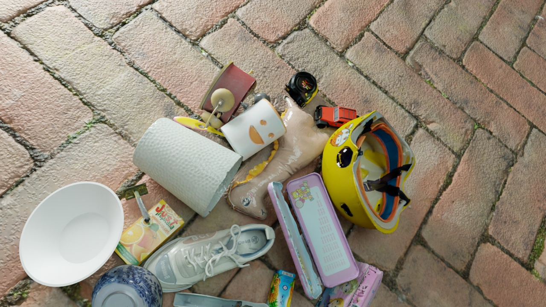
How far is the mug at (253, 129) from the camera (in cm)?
77.1
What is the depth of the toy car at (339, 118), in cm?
89.7
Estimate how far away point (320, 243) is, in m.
0.689
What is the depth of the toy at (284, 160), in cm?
81.4
